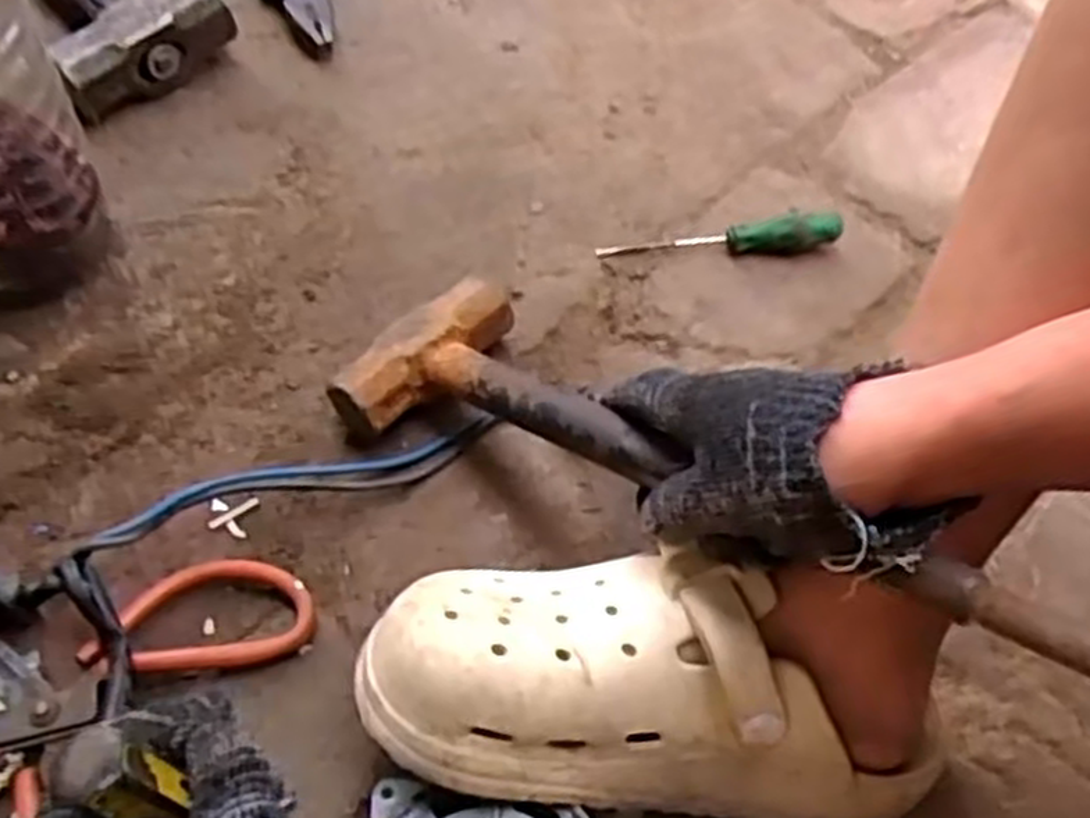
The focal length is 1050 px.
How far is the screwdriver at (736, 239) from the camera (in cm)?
62.9
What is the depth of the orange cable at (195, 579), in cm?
48.0
